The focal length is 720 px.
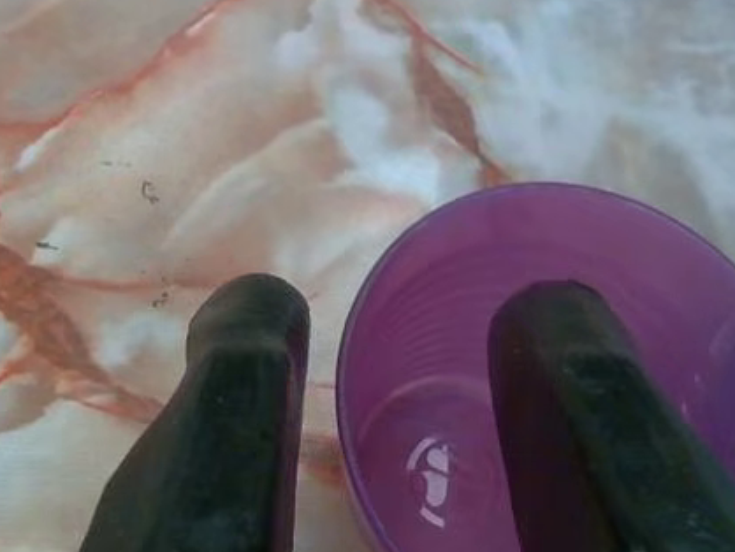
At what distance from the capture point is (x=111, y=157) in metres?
0.210

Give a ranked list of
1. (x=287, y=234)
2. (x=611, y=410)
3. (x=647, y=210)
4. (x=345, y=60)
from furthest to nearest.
(x=345, y=60), (x=287, y=234), (x=647, y=210), (x=611, y=410)

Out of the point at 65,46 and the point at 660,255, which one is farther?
the point at 65,46

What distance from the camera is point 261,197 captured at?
209 mm

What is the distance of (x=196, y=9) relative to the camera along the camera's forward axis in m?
0.238

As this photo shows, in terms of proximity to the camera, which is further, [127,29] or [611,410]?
[127,29]

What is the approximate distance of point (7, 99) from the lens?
0.705 feet

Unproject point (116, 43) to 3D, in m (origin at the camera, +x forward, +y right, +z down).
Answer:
(0.229, -0.081, -0.075)

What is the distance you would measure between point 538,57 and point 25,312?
0.180m

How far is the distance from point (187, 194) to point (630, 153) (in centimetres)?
13.8

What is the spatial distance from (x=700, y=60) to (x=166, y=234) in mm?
191

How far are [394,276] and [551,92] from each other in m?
0.143

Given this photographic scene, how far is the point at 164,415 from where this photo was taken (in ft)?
0.238

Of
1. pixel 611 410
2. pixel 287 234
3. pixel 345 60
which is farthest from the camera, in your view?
pixel 345 60

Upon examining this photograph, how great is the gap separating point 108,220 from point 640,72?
0.591ft

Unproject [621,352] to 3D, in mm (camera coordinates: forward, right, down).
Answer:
(80, 28, 9)

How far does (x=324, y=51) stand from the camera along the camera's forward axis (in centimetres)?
23.6

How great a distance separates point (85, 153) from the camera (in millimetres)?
209

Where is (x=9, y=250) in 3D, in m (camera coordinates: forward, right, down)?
(0.193, -0.098, -0.007)

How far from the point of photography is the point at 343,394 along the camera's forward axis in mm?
119

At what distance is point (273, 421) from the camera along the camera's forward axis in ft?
0.232

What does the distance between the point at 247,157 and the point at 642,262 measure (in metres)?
0.126

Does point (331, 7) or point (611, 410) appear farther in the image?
point (331, 7)
